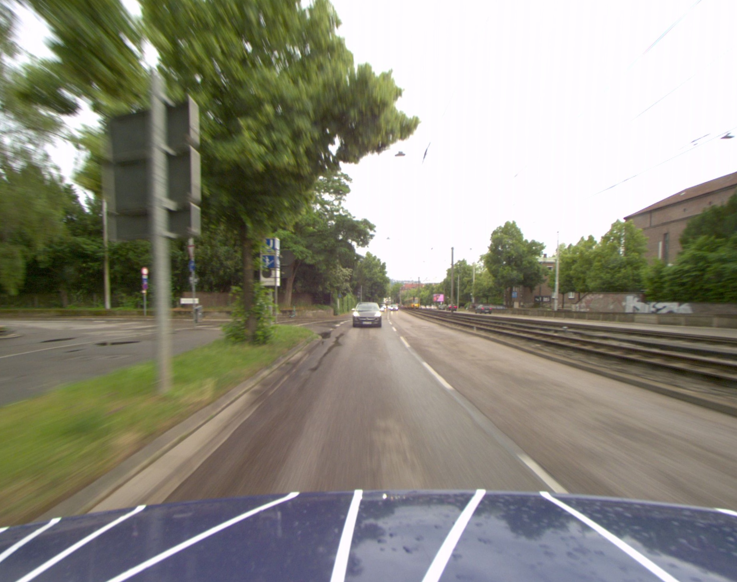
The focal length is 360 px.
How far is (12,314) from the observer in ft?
90.1

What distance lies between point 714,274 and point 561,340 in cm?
1629

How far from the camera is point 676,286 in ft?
85.7

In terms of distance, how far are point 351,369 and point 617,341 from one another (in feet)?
34.3

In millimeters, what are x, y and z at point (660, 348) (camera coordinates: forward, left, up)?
(11231, -8877, -1776)

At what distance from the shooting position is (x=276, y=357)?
9.02 meters

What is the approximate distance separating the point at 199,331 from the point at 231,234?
322 inches

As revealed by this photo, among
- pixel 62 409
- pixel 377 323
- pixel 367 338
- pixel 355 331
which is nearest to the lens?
pixel 62 409

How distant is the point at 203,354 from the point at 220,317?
2097 centimetres

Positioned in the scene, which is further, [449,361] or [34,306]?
[34,306]

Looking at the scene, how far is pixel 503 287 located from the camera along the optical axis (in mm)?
76039

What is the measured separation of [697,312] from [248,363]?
98.3 ft

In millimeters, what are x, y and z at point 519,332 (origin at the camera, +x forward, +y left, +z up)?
(19445, -8001, -2254)

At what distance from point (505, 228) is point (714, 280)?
140ft

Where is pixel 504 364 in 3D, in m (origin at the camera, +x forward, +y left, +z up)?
(9.85, -3.67, -2.00)

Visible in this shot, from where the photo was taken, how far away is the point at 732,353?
1062 cm

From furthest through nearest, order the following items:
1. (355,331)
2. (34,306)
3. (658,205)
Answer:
(658,205) > (34,306) > (355,331)

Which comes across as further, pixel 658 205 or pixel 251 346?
pixel 658 205

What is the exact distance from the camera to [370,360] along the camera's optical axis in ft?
34.6

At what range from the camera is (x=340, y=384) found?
754 centimetres

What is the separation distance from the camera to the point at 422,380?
8.19 metres

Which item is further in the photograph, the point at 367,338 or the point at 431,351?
the point at 367,338

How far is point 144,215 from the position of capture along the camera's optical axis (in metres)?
4.99
